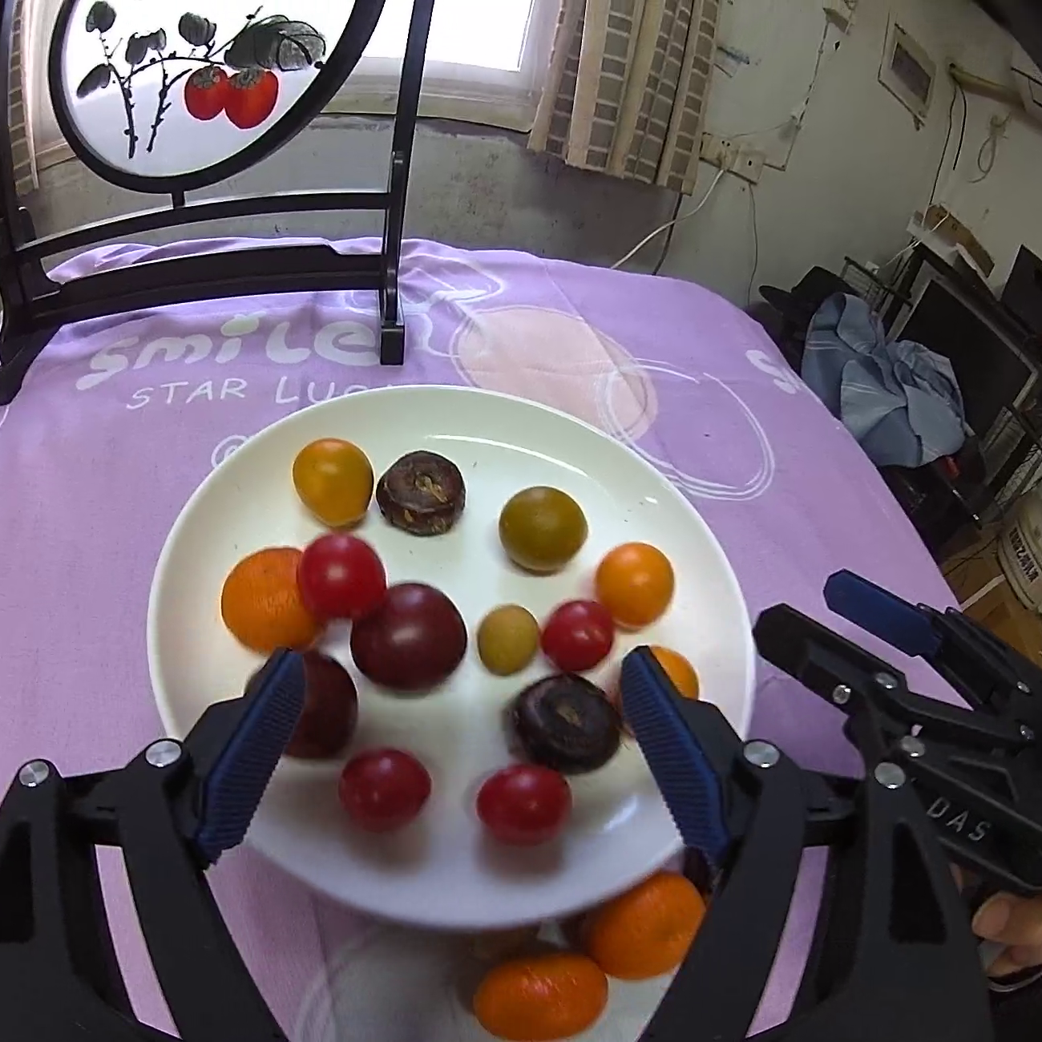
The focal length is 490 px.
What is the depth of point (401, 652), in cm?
16.7
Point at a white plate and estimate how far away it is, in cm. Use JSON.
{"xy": [702, 554], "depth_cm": 22.9}
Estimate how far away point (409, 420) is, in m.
0.267
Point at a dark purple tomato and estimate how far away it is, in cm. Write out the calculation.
Location: (409, 638)
Opposite edges: (371, 681), (449, 600)
Size in pixels = sqrt((449 - 371)^2 + (681 - 600)^2) = 112 px
Actual size: about 4.1 cm
Distance = focal length * actual size / size in pixels = 490 * 4.1 / 112 = 17.9 cm
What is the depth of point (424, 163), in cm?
77.3
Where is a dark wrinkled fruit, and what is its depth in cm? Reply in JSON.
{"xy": [566, 722], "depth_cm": 16.5}
